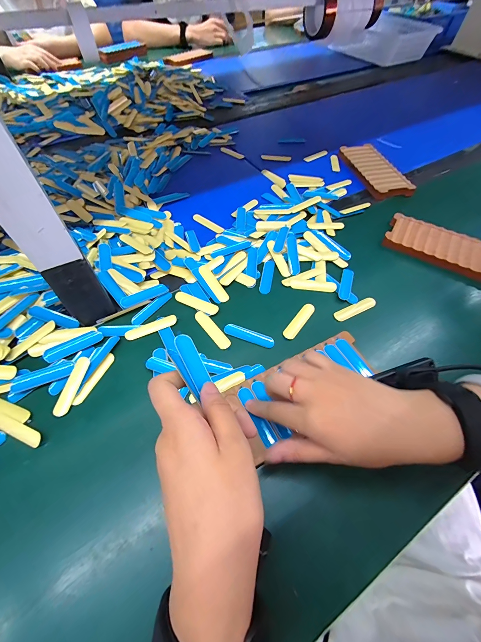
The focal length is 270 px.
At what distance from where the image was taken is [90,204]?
1.510ft

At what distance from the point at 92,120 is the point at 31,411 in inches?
27.34

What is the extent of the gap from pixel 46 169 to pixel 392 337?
679 millimetres

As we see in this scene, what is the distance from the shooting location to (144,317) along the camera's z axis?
1.135 feet

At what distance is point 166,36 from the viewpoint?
1.089 meters

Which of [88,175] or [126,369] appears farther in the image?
[88,175]

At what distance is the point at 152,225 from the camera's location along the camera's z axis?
432mm

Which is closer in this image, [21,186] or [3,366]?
[21,186]

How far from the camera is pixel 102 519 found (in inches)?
9.20

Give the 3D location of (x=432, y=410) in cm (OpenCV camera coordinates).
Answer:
(14.2, 6.6, 20.3)

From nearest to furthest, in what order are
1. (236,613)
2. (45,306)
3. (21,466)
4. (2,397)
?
(236,613) < (21,466) < (2,397) < (45,306)

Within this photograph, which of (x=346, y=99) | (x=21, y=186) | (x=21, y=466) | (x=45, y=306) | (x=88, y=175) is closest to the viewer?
(x=21, y=186)

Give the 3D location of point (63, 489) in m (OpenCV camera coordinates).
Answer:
(-0.159, 0.152, 0.246)

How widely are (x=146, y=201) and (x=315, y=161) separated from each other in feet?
1.196

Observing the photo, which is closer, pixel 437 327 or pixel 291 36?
pixel 437 327

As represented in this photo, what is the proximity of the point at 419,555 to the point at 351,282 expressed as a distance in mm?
361

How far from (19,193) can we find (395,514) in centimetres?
40.4

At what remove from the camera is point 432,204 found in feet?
3.849

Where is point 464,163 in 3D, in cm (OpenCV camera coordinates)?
(81.8, -57.3, 99.7)

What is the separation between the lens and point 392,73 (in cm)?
106.7

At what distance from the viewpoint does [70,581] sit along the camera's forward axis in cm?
21.3

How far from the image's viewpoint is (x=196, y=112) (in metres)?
0.709

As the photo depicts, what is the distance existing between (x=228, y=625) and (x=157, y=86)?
998 mm
